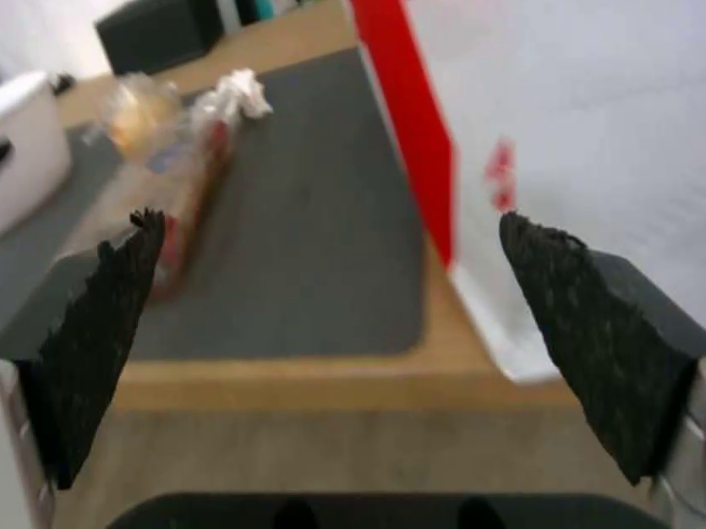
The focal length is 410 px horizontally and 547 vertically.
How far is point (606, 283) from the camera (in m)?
0.09
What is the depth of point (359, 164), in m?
0.35
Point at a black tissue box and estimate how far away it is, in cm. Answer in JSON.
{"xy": [169, 27], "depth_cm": 75.0}
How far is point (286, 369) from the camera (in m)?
0.24
